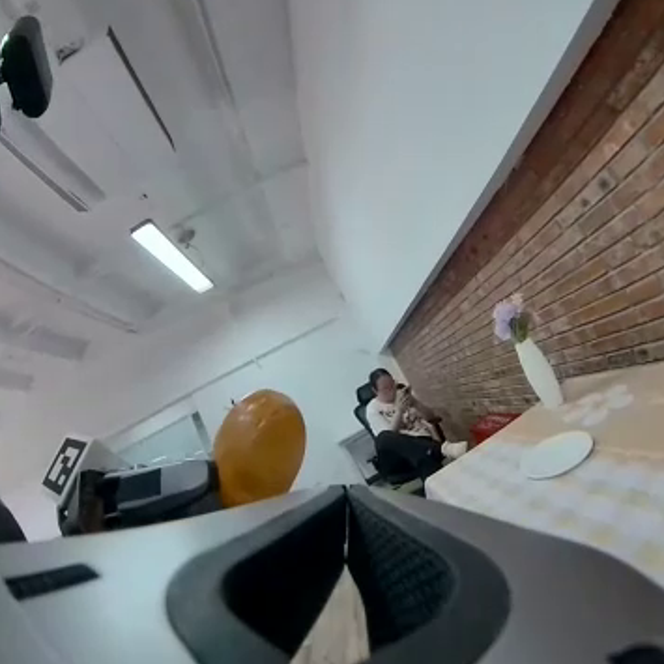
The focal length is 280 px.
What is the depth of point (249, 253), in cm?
336.8
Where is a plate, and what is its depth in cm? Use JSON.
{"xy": [556, 455], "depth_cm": 46.9}
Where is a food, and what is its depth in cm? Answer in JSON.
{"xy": [260, 447], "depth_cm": 17.4}
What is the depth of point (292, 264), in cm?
400.6
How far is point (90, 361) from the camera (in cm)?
359.4
